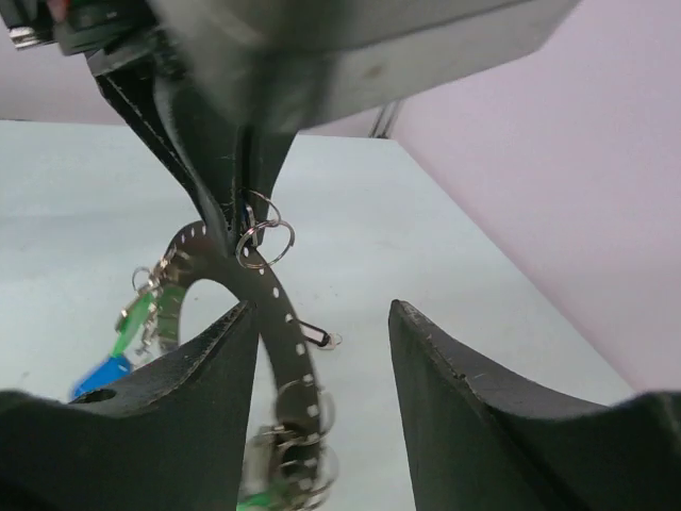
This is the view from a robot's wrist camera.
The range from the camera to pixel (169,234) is 52.3 centimetres.
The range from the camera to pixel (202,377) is 8.3 centimetres.
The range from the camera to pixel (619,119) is 60.5 centimetres.
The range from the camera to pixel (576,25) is 63.8 centimetres.
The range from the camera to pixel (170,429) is 6.3 centimetres.
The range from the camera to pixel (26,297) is 40.4 centimetres.
